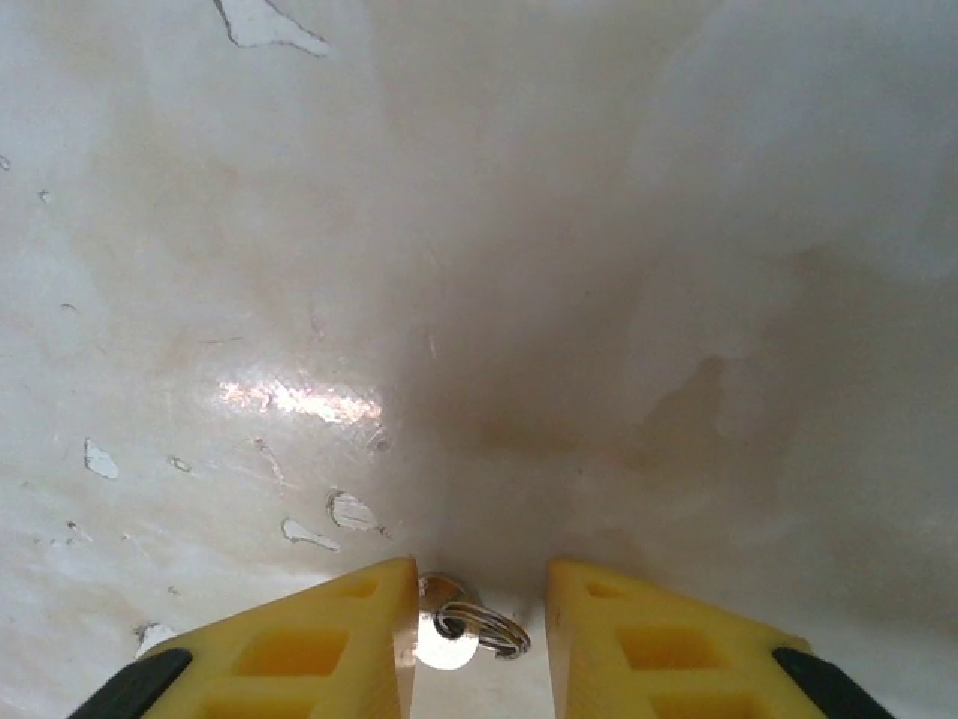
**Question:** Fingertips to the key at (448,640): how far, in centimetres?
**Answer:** 1.4

